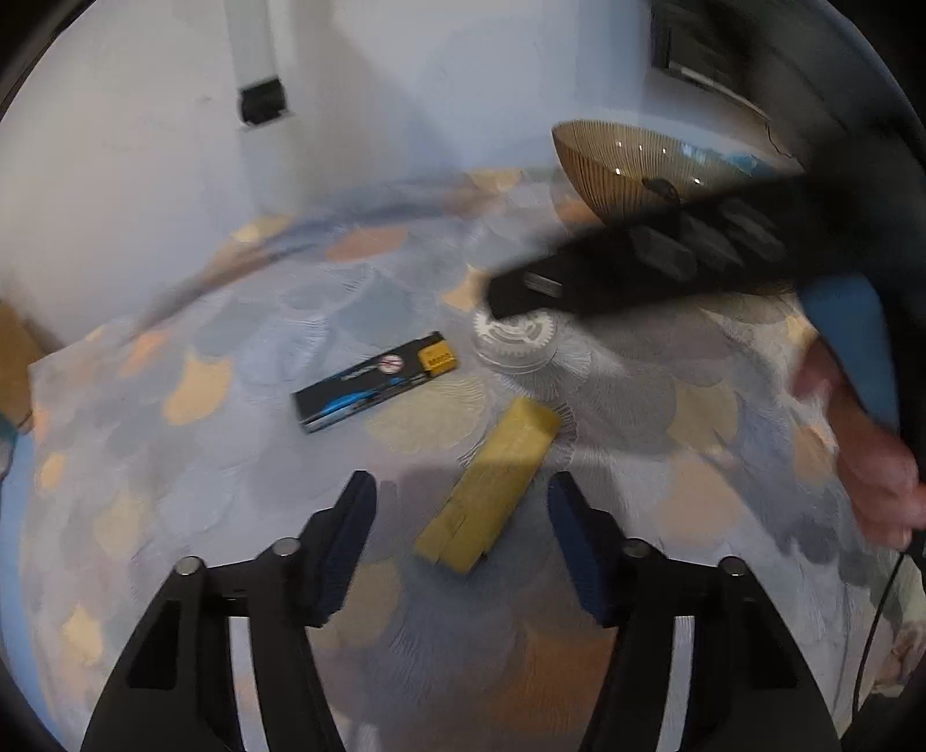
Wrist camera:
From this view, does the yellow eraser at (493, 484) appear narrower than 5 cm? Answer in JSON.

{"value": true}

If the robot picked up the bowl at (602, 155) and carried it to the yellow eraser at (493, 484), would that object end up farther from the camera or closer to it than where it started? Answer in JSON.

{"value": "closer"}

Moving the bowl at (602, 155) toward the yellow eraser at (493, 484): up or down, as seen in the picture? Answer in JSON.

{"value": "down"}

